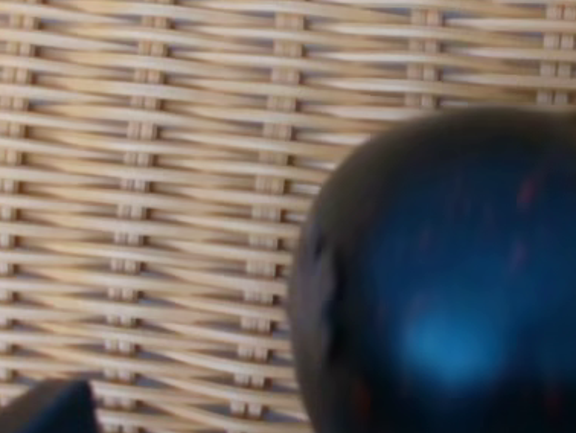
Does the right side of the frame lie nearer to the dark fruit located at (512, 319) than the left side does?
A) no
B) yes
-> B
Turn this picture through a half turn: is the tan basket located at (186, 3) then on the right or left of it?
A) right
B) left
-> A
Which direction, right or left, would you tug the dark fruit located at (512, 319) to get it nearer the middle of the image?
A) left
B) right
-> A
